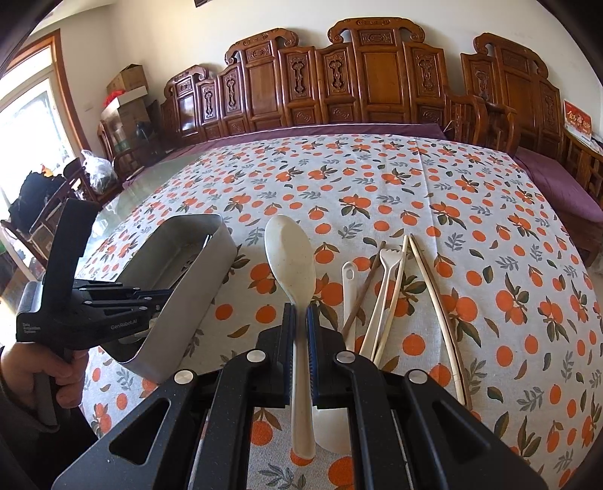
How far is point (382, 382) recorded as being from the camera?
6.4cm

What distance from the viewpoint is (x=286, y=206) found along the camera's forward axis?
359 mm

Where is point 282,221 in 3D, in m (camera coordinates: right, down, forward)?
(-0.011, -0.021, 0.145)

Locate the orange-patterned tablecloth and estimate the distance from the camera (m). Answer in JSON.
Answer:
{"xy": [377, 181], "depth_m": 0.367}

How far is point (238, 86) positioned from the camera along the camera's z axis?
118.4 cm

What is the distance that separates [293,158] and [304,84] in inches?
36.32

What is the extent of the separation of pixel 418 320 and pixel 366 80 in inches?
48.80

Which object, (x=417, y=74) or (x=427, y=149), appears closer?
(x=427, y=149)

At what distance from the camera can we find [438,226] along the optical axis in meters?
0.265

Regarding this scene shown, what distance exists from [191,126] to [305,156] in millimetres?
1508

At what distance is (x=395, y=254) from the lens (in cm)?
24.2

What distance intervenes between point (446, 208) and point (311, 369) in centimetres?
31.6

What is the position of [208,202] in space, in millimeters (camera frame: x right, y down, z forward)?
(-182, -103, 429)

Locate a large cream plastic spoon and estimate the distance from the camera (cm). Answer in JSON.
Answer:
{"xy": [289, 260], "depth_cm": 13.2}

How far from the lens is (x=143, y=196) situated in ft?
1.934

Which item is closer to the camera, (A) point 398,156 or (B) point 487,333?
(B) point 487,333

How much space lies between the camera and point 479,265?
0.208 meters

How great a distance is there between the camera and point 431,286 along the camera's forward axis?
0.665 ft

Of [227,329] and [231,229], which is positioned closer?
[227,329]
